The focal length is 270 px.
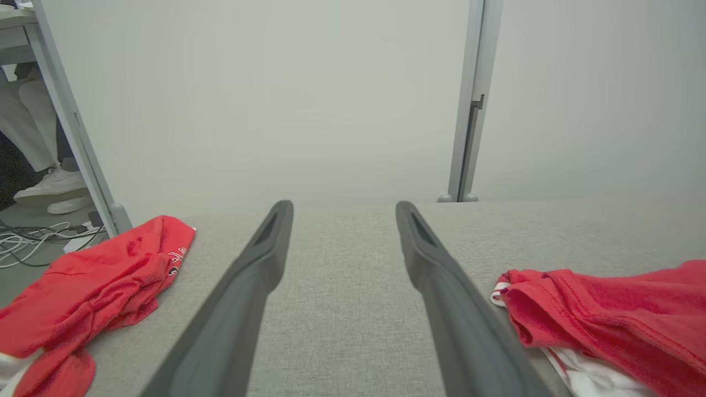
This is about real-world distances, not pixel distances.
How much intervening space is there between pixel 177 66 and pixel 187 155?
218mm

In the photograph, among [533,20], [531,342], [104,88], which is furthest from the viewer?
[104,88]

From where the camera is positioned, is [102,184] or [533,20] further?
[102,184]

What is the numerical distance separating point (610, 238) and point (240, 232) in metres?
0.485

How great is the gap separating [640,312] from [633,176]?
78.6 centimetres

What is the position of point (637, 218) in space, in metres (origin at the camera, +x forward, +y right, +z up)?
(0.371, 0.413, -0.038)

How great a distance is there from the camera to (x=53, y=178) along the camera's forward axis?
118.4 centimetres

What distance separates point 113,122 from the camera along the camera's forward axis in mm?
672

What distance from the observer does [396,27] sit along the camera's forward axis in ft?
1.889

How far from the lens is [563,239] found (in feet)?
1.069

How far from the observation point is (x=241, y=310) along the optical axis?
6.5cm

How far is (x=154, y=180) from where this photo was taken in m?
0.741

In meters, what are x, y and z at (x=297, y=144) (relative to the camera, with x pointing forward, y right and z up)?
(0.690, -0.140, 0.121)

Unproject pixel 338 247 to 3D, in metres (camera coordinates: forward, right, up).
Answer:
(0.336, -0.017, -0.070)

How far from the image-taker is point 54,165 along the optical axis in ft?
4.438

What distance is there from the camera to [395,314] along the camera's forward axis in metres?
0.239

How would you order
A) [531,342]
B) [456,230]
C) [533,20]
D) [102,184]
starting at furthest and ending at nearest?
[102,184] > [533,20] > [456,230] > [531,342]

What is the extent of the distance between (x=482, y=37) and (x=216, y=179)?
0.746m

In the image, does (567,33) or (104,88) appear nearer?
(567,33)

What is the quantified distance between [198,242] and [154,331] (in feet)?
0.491

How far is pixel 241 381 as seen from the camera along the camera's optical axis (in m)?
0.060

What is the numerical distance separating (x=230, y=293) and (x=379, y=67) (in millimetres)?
632

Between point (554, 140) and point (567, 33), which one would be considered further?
point (554, 140)
